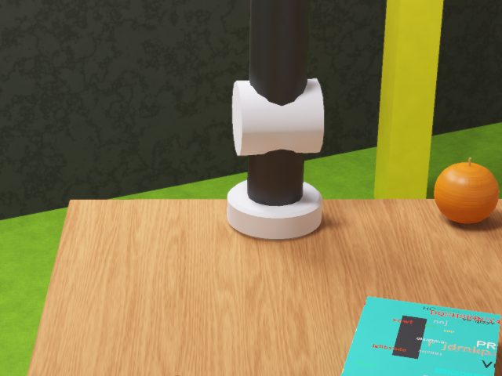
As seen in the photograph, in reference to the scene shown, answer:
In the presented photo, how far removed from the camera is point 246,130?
4.226 ft

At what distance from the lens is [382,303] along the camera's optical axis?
114.6cm

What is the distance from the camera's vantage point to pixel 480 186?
135.0cm

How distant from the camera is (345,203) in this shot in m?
1.44

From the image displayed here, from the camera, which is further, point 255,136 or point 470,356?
point 255,136

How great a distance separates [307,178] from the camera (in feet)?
12.53

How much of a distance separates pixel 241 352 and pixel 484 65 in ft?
10.62

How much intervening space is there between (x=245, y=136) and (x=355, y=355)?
33.1cm

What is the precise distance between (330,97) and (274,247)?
8.613ft

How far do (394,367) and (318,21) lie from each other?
9.255 feet

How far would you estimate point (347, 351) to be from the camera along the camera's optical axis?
112.5cm

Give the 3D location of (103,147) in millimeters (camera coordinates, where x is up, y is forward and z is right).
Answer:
(126, 3569, -460)

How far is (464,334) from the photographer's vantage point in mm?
1094

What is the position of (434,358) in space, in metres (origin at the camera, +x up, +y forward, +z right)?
(-0.157, 1.056, 0.169)

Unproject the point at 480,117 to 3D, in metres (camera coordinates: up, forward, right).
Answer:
(0.264, 4.269, 0.854)

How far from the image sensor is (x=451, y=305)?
1210 mm

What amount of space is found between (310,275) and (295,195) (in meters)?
0.12

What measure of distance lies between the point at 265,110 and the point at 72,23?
2.18 metres

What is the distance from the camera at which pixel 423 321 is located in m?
1.12
